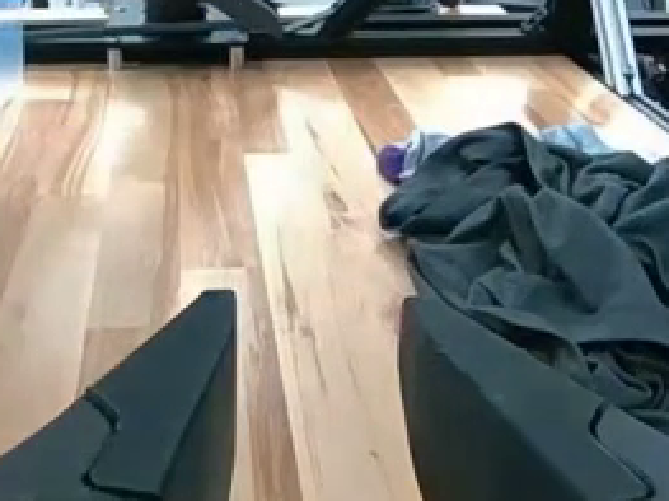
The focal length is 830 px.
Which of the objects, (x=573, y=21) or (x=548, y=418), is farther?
(x=573, y=21)

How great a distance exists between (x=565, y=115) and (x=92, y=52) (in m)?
0.421

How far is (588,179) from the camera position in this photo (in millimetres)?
504

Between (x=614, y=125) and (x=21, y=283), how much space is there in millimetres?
484

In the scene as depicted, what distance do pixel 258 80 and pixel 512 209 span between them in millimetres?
356

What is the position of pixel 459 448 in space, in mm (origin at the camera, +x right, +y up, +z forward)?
(12, -20, 86)

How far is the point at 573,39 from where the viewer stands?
0.826 meters

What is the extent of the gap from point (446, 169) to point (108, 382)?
1.445 feet

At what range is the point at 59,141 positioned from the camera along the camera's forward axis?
0.583 metres

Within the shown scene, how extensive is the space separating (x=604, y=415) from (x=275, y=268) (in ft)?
1.247

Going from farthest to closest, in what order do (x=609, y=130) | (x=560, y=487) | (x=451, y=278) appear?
(x=609, y=130), (x=451, y=278), (x=560, y=487)

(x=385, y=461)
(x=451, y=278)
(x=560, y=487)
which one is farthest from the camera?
(x=451, y=278)

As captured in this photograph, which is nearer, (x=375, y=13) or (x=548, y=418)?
(x=548, y=418)

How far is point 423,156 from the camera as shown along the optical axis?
53.6 centimetres

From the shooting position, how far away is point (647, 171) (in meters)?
0.520

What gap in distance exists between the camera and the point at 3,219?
0.472 metres

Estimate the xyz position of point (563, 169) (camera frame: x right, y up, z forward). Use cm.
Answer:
(13.7, 5.0, 51.2)

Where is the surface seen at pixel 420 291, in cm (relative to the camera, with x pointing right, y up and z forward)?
(4.3, -2.0, 43.2)

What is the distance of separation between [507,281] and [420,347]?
0.320 m

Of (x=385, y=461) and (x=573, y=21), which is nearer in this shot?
(x=385, y=461)

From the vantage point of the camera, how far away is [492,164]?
510 millimetres

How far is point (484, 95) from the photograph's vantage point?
729mm

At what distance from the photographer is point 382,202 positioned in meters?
0.498
